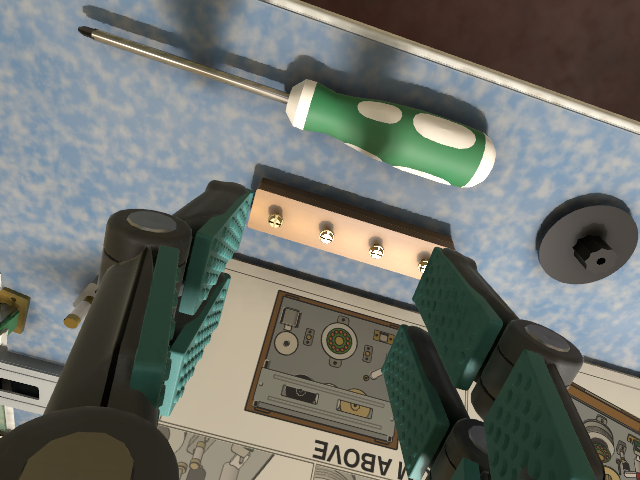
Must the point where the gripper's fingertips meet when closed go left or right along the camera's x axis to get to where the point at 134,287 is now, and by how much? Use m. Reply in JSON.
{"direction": "left", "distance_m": 0.028}

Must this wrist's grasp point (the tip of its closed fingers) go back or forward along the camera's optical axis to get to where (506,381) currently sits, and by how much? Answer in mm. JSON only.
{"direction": "back", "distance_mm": 40}

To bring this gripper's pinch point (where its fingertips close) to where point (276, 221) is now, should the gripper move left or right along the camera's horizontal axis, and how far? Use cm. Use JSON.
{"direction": "left", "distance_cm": 2.3}

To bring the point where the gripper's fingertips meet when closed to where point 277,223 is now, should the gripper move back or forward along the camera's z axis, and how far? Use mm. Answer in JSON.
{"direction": "forward", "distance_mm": 93}

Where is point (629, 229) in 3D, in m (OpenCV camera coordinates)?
(0.164, -0.006, 0.225)

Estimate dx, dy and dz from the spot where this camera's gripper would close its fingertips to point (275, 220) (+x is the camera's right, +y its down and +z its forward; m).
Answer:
(-0.024, -0.031, 0.093)

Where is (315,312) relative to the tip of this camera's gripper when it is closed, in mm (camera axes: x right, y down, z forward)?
(-3, 22, 122)

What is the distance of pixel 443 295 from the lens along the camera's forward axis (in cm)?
11.9

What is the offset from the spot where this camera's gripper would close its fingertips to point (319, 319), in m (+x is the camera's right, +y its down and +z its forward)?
(-0.001, 0.026, 0.121)

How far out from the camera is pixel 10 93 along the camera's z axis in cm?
21.9

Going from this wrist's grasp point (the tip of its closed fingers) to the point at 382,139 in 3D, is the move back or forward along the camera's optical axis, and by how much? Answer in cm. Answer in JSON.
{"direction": "forward", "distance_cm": 6.4}

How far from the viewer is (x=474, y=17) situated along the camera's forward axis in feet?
2.844

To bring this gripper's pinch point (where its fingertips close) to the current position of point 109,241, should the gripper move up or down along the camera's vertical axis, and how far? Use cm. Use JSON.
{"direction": "up", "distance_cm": 2.1}

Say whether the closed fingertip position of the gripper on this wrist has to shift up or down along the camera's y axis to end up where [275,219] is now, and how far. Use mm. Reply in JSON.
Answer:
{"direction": "up", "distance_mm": 32}

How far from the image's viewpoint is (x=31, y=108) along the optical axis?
8.74 inches

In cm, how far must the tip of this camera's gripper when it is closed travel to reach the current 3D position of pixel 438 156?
10.2

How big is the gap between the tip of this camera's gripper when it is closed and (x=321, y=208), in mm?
109
